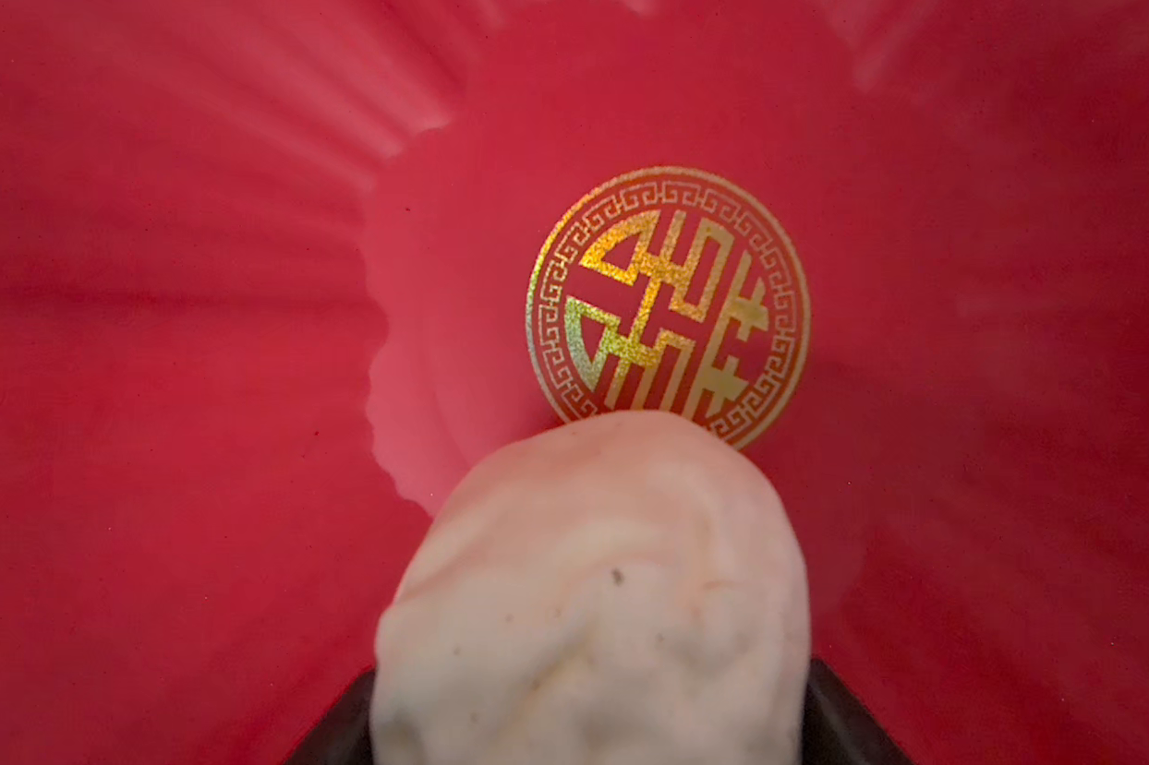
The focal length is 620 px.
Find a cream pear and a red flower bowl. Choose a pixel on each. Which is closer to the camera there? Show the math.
Cream pear: pixel (593, 581), depth ≈ 7.6 cm
Red flower bowl: pixel (113, 198), depth ≈ 11.1 cm
Comparison: 7.6 < 11.1
Closer to the camera: cream pear
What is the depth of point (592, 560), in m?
0.078
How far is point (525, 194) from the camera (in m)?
0.135
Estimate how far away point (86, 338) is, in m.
0.107
